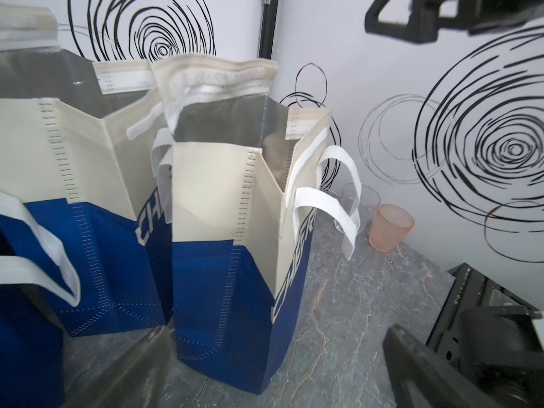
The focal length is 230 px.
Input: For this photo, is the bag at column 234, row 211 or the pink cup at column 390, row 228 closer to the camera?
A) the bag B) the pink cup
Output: A
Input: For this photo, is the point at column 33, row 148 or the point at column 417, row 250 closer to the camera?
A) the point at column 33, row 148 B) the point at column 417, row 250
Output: A
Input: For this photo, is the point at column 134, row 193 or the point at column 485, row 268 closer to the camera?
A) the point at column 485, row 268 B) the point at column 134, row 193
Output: B
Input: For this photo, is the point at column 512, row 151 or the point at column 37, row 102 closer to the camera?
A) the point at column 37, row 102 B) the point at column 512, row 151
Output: A
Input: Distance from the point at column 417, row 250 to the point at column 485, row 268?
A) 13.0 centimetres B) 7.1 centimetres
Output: A
